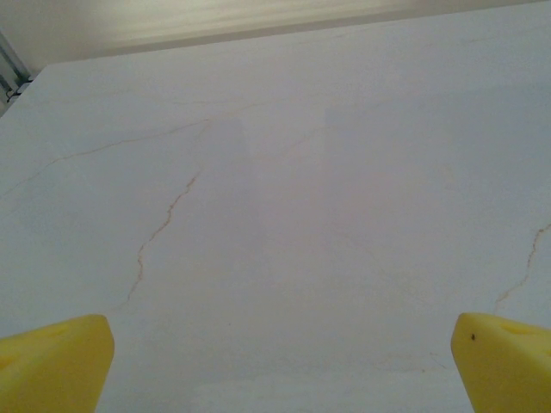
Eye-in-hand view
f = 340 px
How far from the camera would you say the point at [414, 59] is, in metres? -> 0.31 metres
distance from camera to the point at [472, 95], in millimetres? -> 267 millimetres
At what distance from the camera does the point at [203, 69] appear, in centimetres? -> 34 centimetres
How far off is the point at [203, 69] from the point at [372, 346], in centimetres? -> 30 centimetres
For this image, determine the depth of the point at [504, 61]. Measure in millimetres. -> 294 millimetres
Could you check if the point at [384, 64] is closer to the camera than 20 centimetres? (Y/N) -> N
